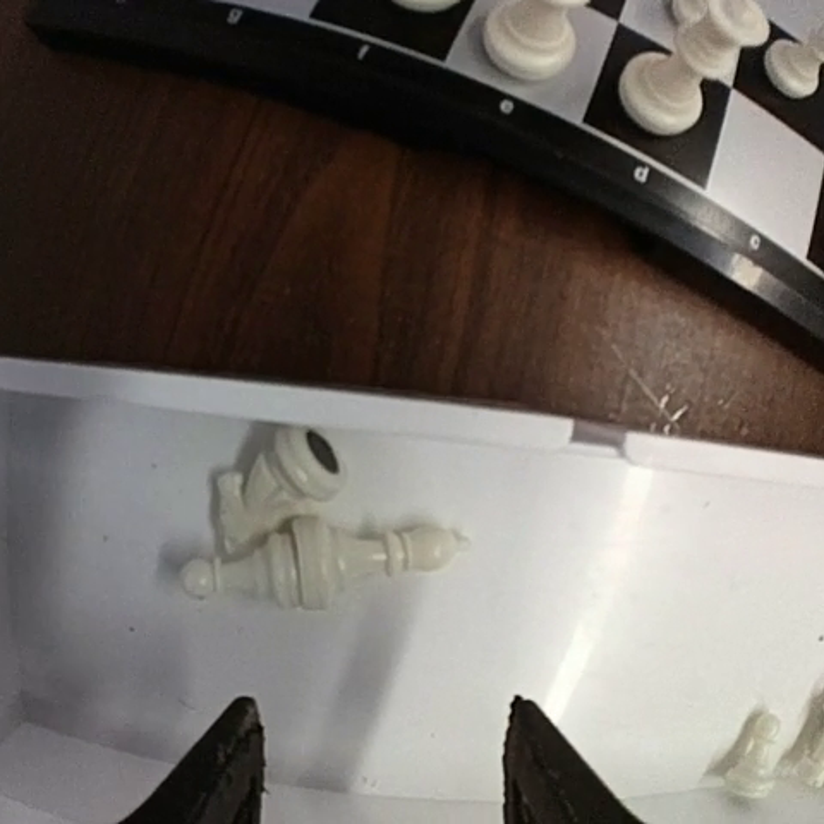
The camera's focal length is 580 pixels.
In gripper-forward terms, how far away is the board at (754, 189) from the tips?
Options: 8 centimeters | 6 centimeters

6 centimeters

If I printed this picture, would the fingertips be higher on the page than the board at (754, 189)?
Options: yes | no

no

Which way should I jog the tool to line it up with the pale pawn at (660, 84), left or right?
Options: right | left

right

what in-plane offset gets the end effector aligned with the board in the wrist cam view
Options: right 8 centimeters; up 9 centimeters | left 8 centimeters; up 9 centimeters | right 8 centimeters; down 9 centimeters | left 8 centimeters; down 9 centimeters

right 8 centimeters; up 9 centimeters

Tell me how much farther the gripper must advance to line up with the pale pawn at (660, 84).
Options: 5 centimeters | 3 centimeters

5 centimeters

